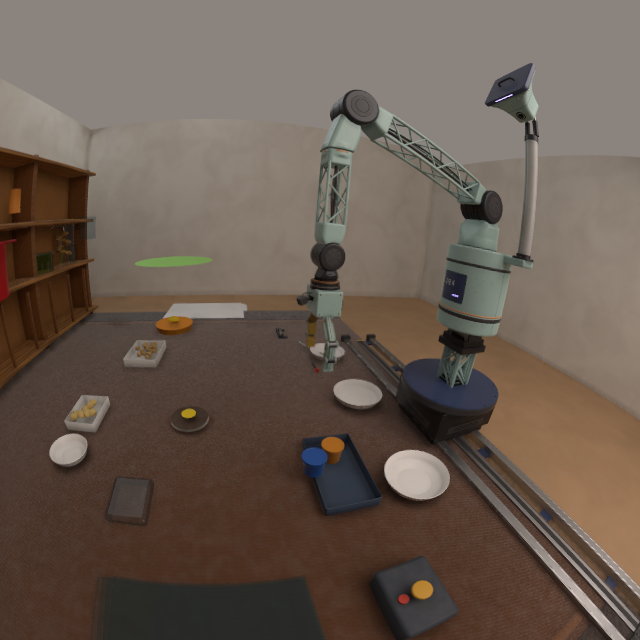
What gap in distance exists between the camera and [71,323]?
182.1cm

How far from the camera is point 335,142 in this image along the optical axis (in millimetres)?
691

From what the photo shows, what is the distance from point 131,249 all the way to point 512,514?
402.4cm

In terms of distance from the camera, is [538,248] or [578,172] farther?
[538,248]

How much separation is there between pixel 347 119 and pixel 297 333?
5.970ft

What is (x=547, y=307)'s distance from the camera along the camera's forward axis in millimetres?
2110

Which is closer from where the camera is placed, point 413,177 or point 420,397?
point 420,397

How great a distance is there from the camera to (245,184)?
119.83 inches

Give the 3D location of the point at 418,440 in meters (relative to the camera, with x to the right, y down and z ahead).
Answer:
(0.451, 0.552, 1.175)

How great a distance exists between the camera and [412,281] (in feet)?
13.446

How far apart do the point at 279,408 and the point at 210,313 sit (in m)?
1.593

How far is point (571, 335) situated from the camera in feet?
6.060

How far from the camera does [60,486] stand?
1.994 feet

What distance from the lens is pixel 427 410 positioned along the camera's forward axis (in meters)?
1.146

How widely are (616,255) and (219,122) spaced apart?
4233 mm

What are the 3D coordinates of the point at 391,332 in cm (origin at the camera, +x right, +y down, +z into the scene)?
(66.7, 11.7, 260.3)

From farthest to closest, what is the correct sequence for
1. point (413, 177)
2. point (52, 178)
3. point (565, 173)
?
point (413, 177)
point (565, 173)
point (52, 178)

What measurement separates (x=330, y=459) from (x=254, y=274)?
2.800m

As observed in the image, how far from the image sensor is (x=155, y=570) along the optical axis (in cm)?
48.1

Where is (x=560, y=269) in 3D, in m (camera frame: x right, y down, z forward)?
(2.209, -0.464, 1.939)

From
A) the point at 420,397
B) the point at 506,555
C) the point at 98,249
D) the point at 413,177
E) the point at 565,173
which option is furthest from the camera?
the point at 413,177

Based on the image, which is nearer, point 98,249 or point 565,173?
point 565,173

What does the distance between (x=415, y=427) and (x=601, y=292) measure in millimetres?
2031
